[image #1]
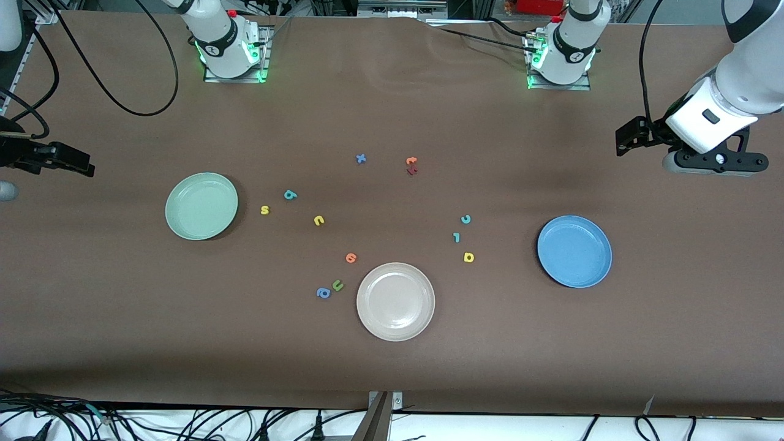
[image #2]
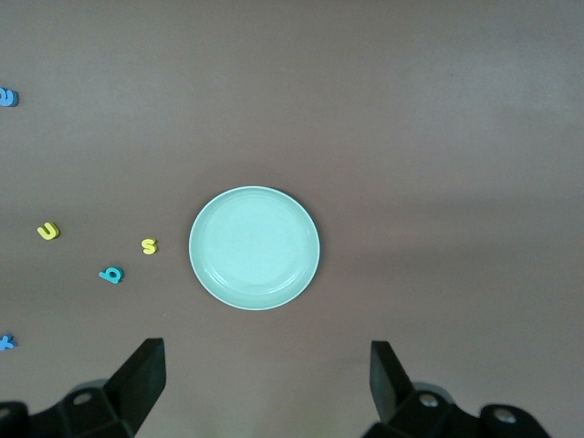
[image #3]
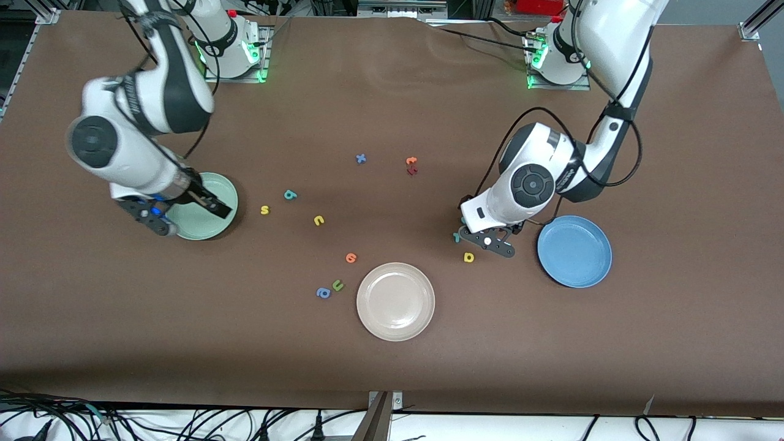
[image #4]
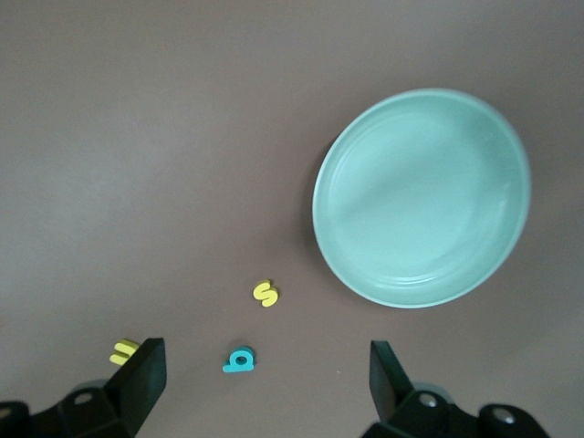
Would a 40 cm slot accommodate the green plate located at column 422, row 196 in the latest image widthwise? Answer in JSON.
{"result": true}
